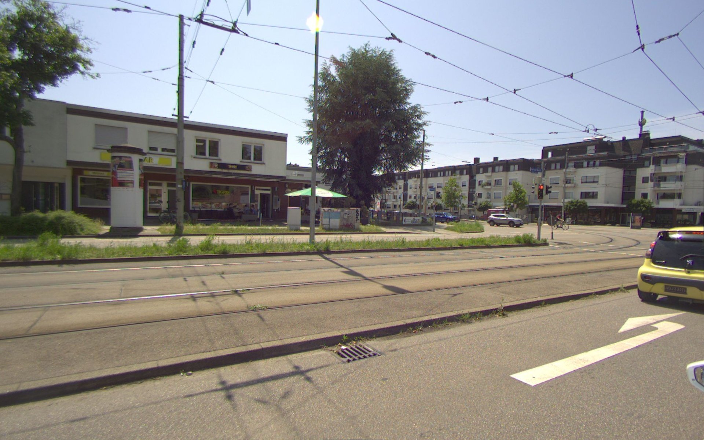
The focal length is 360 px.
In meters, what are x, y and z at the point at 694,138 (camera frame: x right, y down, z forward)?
(63.00, -14.96, 67.00)

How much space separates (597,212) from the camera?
64.7 metres

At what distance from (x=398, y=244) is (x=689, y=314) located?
28.4 feet

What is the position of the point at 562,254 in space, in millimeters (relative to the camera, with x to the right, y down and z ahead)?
(7632, 1131, 13247)

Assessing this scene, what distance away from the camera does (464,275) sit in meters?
8.50

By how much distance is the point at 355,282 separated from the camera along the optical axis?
7.33 meters

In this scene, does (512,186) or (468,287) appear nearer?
(468,287)

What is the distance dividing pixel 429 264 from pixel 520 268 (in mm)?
2411

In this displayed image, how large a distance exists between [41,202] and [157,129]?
851 centimetres

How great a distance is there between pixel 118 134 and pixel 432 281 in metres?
24.0

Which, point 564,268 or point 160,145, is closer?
point 564,268

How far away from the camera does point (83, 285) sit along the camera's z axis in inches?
245

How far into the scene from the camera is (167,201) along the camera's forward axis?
27.4 meters

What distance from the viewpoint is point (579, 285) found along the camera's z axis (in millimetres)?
7615

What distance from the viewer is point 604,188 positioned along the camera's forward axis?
64.8 meters

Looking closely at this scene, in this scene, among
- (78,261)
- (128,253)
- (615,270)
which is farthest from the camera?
(615,270)

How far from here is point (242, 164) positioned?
1067 inches

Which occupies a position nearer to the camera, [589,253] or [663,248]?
[663,248]

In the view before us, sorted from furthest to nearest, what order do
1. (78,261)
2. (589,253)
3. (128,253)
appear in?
(589,253), (128,253), (78,261)

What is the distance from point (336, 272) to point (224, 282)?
8.06 ft

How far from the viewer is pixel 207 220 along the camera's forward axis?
24.3m

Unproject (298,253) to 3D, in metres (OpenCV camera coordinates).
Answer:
(-1.69, 0.90, 10.81)

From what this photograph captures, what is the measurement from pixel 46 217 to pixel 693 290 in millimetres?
21778
